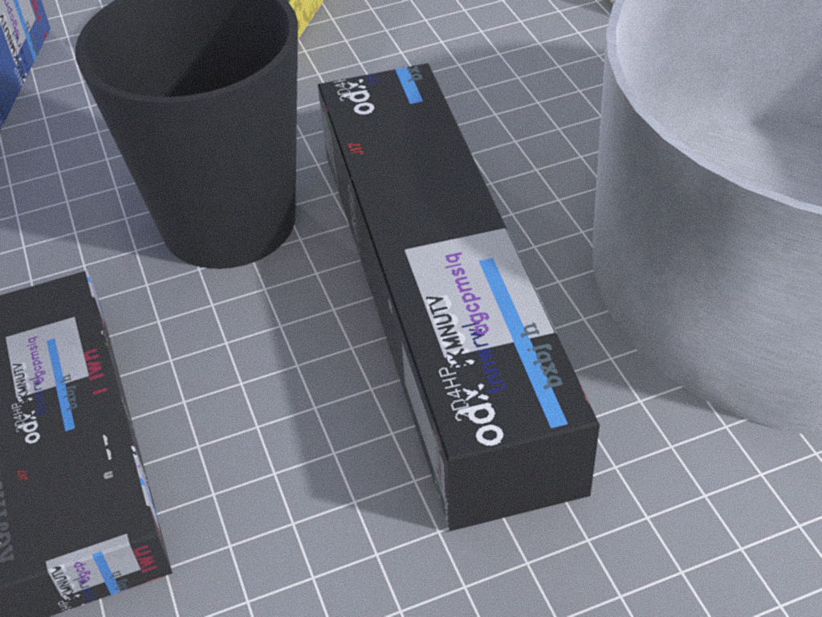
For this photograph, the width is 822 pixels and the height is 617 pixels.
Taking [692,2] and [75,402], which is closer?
[75,402]

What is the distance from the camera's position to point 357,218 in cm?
40.7

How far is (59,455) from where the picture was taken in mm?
342

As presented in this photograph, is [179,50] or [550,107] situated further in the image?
[550,107]

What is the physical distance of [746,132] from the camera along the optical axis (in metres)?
0.46

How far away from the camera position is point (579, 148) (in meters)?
0.47

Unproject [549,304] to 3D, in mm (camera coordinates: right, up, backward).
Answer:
(51, 2, -408)

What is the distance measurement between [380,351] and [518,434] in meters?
0.09

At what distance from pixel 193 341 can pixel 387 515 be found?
0.342 feet

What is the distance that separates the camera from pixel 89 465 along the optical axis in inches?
13.36

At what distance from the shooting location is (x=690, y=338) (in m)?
0.36

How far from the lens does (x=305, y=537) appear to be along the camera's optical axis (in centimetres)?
34.5

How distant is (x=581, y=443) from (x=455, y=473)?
0.04 metres

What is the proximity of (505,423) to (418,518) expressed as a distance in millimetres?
48

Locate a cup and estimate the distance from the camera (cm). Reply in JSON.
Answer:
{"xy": [205, 141], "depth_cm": 37.3}

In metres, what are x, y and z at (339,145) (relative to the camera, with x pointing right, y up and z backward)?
(-0.027, 0.061, -0.415)

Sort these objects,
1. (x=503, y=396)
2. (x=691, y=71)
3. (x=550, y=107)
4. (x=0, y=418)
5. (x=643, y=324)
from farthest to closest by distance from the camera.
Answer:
(x=550, y=107) → (x=691, y=71) → (x=643, y=324) → (x=0, y=418) → (x=503, y=396)

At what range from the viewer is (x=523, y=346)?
34.4 cm
